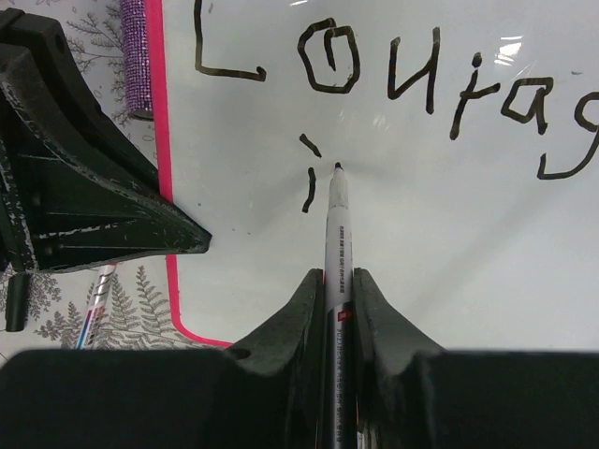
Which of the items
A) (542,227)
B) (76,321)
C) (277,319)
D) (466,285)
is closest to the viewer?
(277,319)

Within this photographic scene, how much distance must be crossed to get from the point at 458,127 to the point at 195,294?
0.191 metres

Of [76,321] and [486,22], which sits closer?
[486,22]

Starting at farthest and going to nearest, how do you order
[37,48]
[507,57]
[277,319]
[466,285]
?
[466,285], [37,48], [507,57], [277,319]

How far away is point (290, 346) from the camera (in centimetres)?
7.8

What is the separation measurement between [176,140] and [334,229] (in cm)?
8.8

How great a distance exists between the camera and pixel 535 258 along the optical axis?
0.700 ft

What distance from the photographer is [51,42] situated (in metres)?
0.178

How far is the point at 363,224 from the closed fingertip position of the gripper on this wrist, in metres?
0.069

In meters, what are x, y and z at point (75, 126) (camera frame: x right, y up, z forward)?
(-0.101, 0.044, 0.194)

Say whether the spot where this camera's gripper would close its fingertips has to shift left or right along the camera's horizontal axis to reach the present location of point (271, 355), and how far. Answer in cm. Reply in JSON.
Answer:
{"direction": "left", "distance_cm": 2.0}

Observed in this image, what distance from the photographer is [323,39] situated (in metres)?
0.152

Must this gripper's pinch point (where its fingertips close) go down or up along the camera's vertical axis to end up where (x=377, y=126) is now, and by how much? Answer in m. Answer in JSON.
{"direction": "up", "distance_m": 0.062}

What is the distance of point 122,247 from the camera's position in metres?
0.215

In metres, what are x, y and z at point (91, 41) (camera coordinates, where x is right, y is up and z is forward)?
(-0.160, 0.142, 0.331)

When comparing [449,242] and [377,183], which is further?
[449,242]

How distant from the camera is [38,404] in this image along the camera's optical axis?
33 mm

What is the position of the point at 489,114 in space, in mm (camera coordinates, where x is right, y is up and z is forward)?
(79, 46, 162)

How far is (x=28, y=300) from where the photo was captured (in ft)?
1.061

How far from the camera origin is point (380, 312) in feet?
0.323

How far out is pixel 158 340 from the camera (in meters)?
0.329

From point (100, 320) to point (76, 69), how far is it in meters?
0.201

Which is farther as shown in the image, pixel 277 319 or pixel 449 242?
pixel 449 242

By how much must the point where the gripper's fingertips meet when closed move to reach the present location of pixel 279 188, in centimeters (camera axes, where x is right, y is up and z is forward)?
(-2.4, 3.8, 5.4)

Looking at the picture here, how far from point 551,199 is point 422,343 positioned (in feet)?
0.494

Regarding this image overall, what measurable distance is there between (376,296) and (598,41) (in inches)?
5.02

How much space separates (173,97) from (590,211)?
20.4cm
